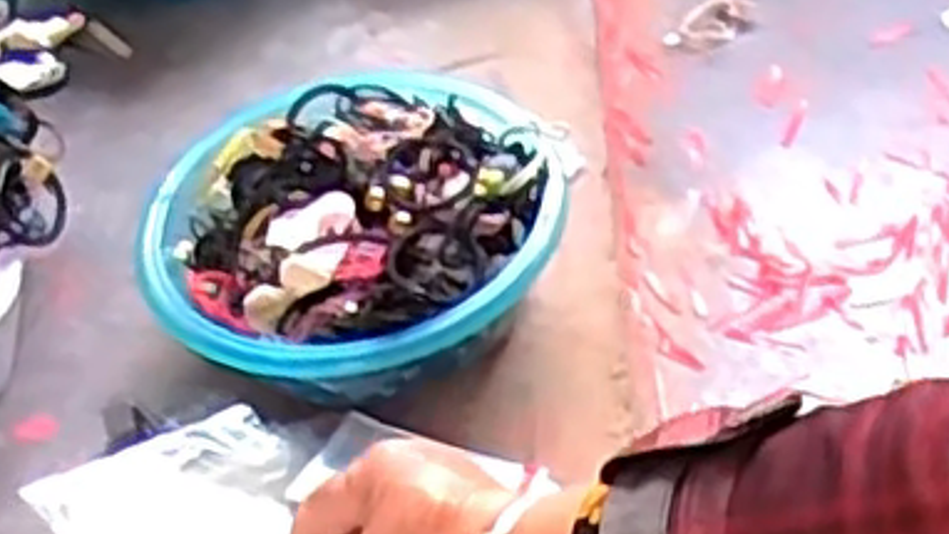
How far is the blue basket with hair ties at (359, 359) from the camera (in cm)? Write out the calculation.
Endpoints: (138, 228), (566, 228)
Actual size ≈ 23.5 cm
Apparent size = 566 − 138 = 428 px
Focal length ≈ 1440 px
Depth = focal length × actual size / apparent size = 1440 × 23.5 / 428 = 79.1 cm
